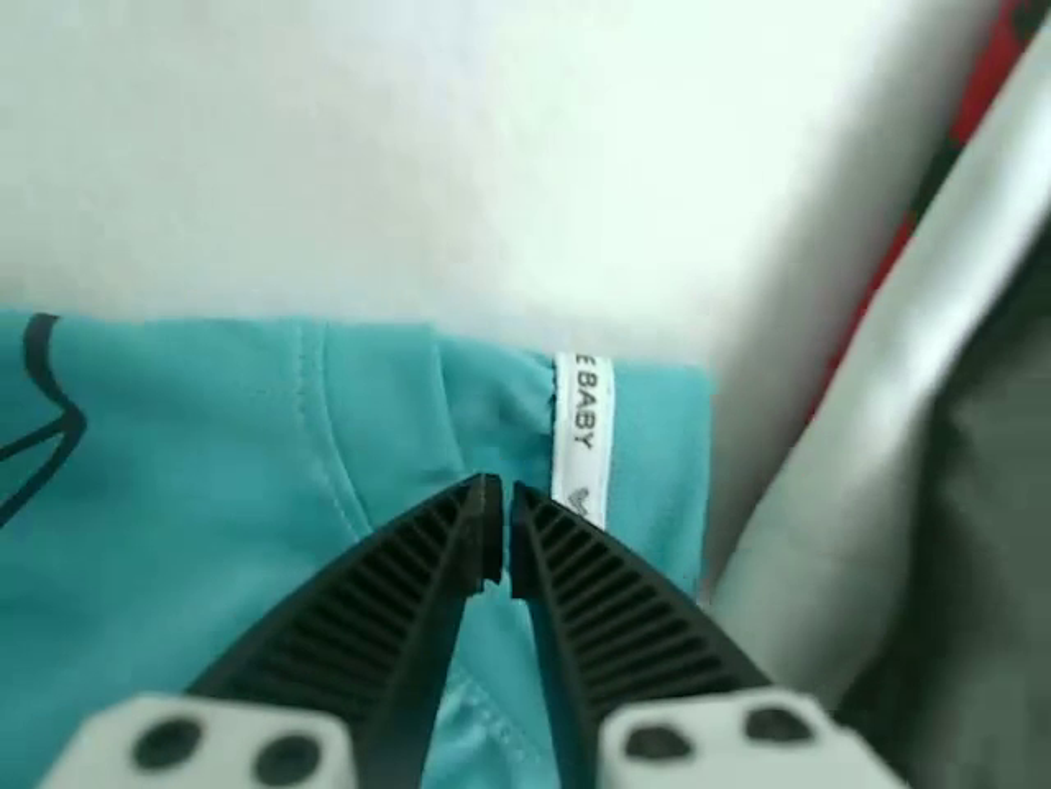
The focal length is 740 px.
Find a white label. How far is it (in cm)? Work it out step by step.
Location: (580, 429)
Edges: (554, 440), (611, 442)
Apparent size = sqrt((611 - 554)^2 + (442 - 440)^2) = 57 px
True size: about 1.1 cm
Distance = focal length * true size / apparent size = 740 * 1.1 / 57 = 14.3 cm
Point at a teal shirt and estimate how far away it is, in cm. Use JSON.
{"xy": [197, 477], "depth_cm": 13.8}
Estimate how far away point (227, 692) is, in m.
0.082
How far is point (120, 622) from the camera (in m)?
0.140
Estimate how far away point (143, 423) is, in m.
0.135
